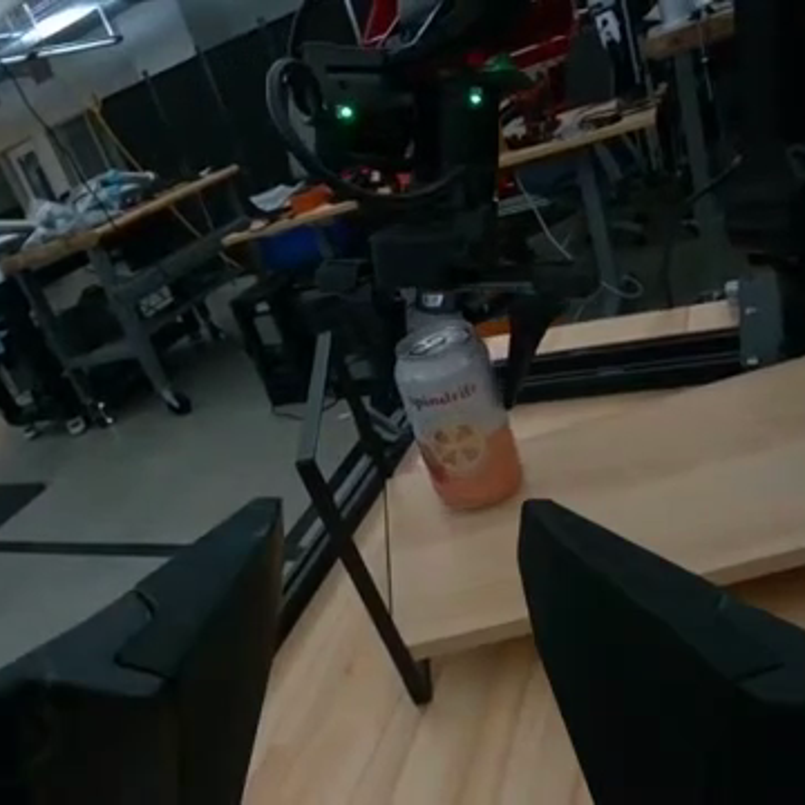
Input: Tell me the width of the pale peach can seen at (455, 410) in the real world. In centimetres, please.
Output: 5.9 cm
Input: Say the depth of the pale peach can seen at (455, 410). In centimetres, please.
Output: 47.2 cm
